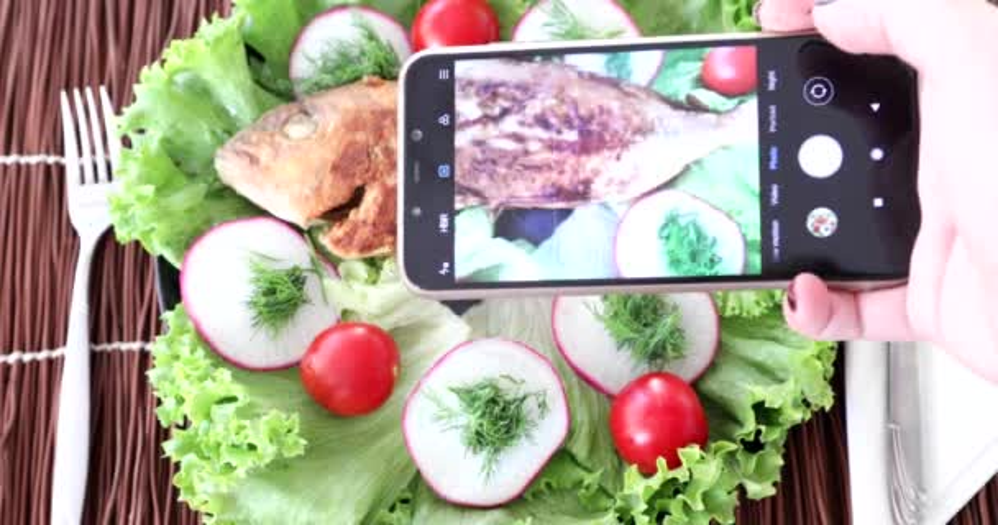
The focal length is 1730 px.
Q1. I want to know how far the smartphone located at (x=655, y=168) is from the red tomato located at (x=657, y=420). Use inches. Leave out the unit.
A1. 3.4

Q2. Edge to edge, how wide is the red tomato located at (x=657, y=420) (inches)? Leave out the unit.
A2. 1.3

Q3. For my lab report, what is the width of the radish slice located at (x=452, y=429) (inches)? Leave out the unit.
A3. 2.4

Q4. Can you tell how far the smartphone located at (x=655, y=168) is from the camera (inches)? Leave out the unit.
A4. 22.7

Q5. how wide the smartphone located at (x=655, y=168) is (inches)? Leave out the unit.
A5. 3.3

